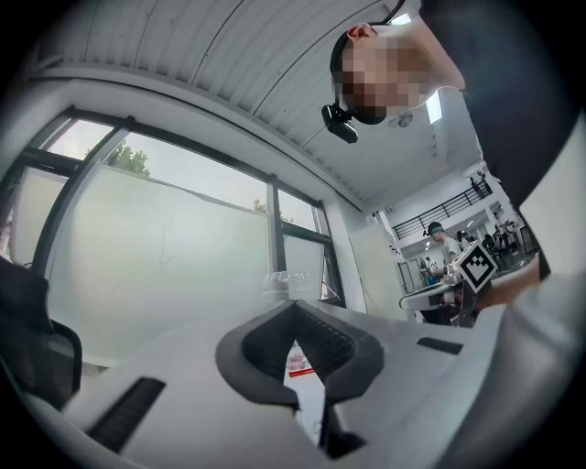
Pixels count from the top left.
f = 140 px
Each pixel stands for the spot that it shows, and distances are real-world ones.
Operator: Judging from the image, how far is the spot at pixel (416,271) from the spot at pixel (206,227)?
Robot: Around 220.4 cm, point to point.
Operator: In the actual world, the spot at pixel (360,236) is how far from the spot at pixel (246,235)?
Robot: That's roughly 131.6 cm.
Operator: Using depth, how far is the spot at pixel (412,241) from the spot at pixel (308,333)?
Robot: About 915.7 cm.
Operator: Give the depth of the spot at pixel (233,256) relative to the camera.
Robot: 99.1 cm, roughly.
Operator: Please tell me the depth of the spot at pixel (412,241) as seen from the camera.
Robot: About 640.9 cm.
Operator: Is it the spot at pixel (308,333) or the spot at pixel (360,236) that's farther from the camera?
Robot: The spot at pixel (360,236), I'd say.
Operator: Does the spot at pixel (206,227) lie farther from the camera than the spot at pixel (246,235)?
Robot: No
